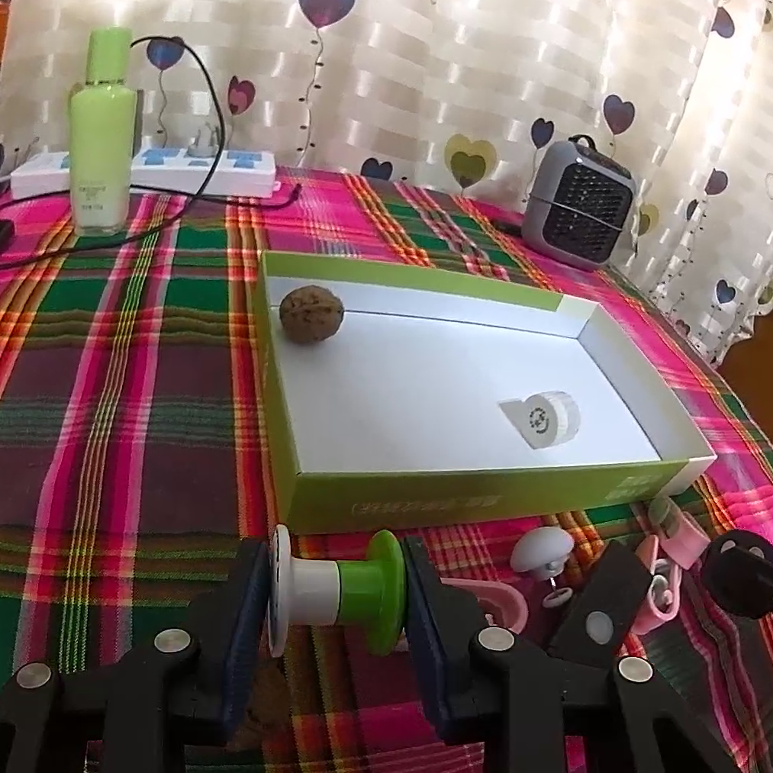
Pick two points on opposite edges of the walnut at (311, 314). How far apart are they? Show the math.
True size ≈ 2.9 cm
Opposite edges: (302, 287), (320, 341)
Size in the image = √((320 - 302)² + (341 - 287)²) = 57 px
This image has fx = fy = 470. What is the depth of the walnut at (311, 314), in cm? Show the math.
Distance from the camera = focal length · true size / size in the image = 470 · 2.9 / 57 = 23.9 cm
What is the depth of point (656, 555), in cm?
17.8
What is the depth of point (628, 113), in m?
0.471
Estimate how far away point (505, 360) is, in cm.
27.2
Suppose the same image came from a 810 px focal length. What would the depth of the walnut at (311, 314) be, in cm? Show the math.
Distance from the camera = focal length · true size / size in the image = 810 · 2.9 / 57 = 41.2 cm
